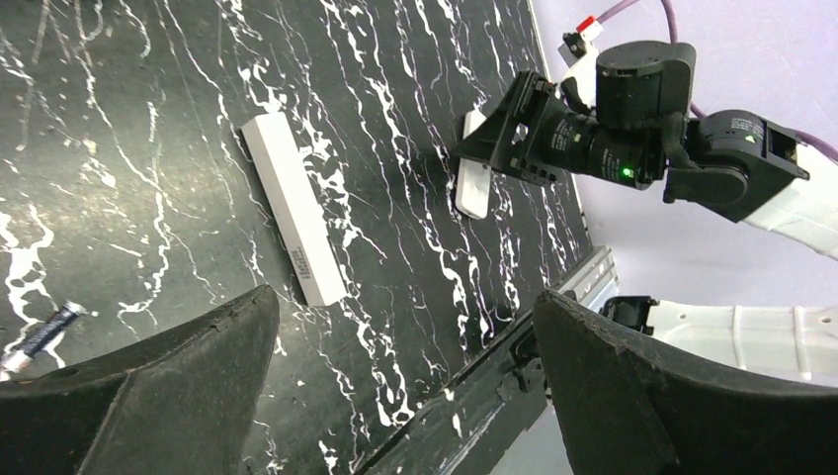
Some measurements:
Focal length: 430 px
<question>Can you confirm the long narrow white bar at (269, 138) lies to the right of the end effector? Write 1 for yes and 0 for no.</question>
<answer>0</answer>
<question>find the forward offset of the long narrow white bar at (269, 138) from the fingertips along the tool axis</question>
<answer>approx. 17.7 centimetres</answer>
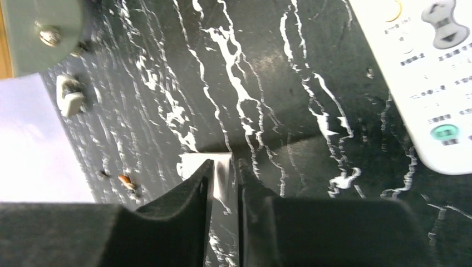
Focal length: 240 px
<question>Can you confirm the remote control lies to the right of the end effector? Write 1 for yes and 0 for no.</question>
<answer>1</answer>
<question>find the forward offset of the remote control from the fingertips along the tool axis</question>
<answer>approx. 0.8 centimetres</answer>
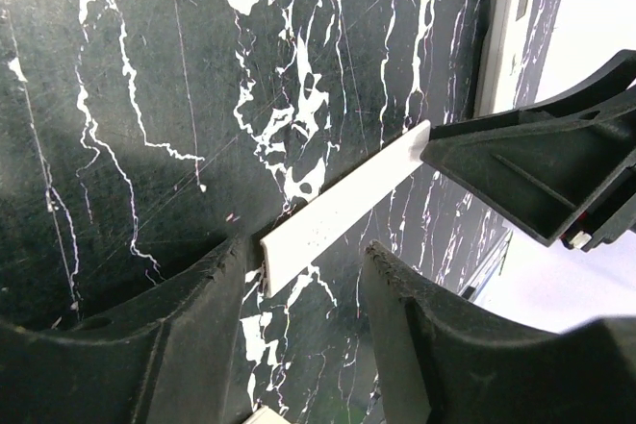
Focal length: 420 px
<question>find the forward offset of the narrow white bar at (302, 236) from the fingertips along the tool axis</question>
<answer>approx. 1.9 centimetres</answer>
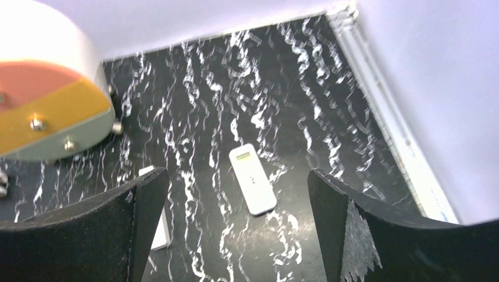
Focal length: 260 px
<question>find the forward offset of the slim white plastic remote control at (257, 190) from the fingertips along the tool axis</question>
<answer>approx. 14.5 centimetres</answer>
